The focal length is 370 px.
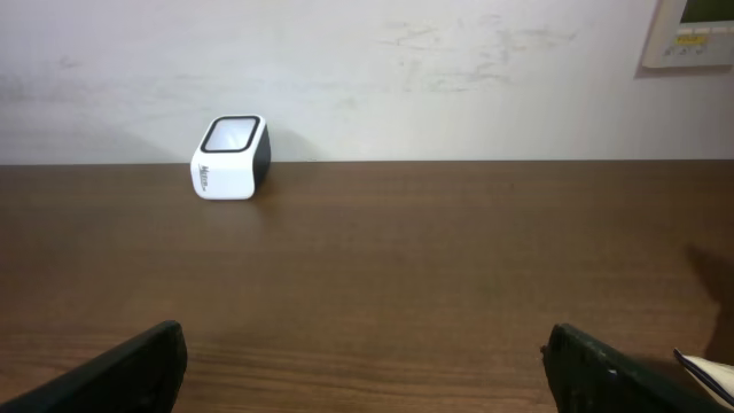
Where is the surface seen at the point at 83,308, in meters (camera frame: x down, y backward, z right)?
(0.099, -0.355, -0.270)

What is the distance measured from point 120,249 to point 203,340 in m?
0.206

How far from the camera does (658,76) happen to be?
53.6 cm

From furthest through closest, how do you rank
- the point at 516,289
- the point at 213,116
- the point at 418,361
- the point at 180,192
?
the point at 213,116, the point at 180,192, the point at 516,289, the point at 418,361

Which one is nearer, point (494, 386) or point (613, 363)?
point (613, 363)

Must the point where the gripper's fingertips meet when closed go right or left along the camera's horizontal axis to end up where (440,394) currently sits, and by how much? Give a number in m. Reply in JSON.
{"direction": "right", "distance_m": 0.055}

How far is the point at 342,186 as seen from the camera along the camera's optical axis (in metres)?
0.553

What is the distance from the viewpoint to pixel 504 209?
0.476 m

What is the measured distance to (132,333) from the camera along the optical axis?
32.5cm

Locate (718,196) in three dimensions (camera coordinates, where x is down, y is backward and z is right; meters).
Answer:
(-0.011, -0.479, 0.461)

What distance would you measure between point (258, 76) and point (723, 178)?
69.8 cm

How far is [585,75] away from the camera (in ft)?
1.782

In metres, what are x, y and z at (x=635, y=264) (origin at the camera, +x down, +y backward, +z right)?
(0.060, -0.371, 0.274)

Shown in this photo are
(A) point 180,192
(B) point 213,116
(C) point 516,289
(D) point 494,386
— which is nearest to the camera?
(D) point 494,386

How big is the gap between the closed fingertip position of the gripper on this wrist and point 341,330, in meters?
0.235

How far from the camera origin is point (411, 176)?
574 mm

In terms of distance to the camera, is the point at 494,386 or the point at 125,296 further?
the point at 125,296

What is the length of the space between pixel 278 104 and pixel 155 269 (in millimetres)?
321

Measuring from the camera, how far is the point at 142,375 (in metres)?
0.077

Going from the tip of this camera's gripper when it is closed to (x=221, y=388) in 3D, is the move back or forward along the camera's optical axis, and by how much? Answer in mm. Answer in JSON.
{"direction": "forward", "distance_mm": 180}

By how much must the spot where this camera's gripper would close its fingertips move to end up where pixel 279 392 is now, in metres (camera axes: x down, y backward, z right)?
(0.102, -0.175, -0.061)

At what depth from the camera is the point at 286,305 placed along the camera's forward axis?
347 mm

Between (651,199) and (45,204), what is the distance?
854 mm

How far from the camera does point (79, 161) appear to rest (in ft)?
2.261

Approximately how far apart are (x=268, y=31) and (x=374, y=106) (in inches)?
7.58

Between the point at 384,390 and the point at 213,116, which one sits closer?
the point at 384,390

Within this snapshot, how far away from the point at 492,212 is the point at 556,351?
40.0cm
